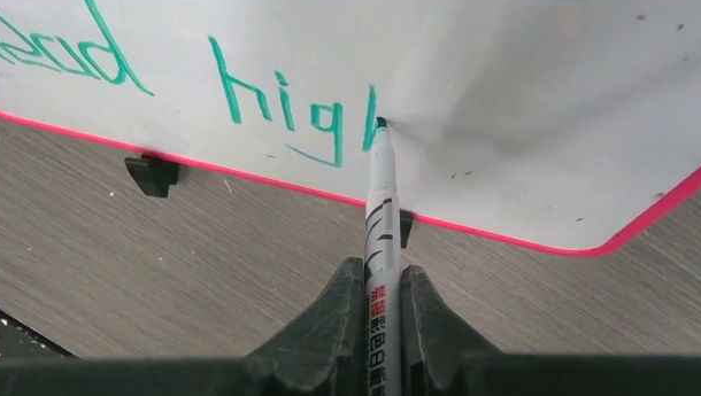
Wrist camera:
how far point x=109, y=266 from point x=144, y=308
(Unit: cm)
3.5 cm
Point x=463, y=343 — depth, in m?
0.082 m
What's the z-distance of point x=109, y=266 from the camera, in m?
0.337 m
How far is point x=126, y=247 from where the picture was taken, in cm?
33.0 cm
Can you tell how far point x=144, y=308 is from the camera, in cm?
34.1 cm
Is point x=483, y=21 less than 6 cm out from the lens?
no
